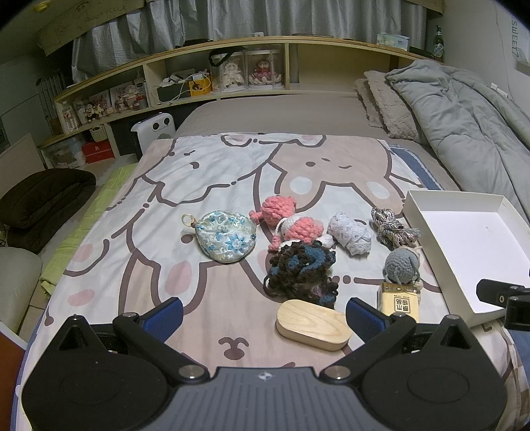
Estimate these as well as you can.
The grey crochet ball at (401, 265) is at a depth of 303 millimetres.
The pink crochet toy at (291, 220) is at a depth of 361 millimetres.
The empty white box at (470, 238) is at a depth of 363 millimetres.
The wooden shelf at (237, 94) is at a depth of 1041 millimetres.
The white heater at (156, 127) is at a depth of 996 millimetres.
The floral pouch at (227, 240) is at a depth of 357 millimetres.
